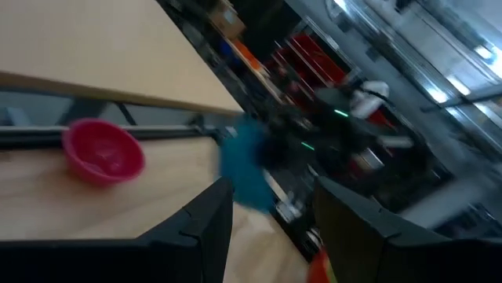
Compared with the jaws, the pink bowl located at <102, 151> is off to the left.
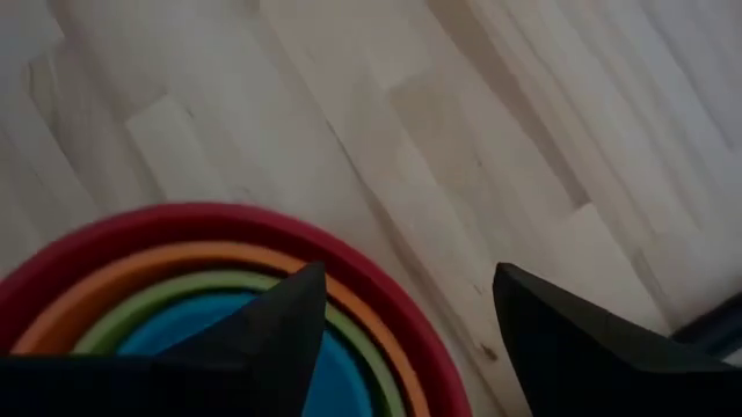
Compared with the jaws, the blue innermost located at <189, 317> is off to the left.
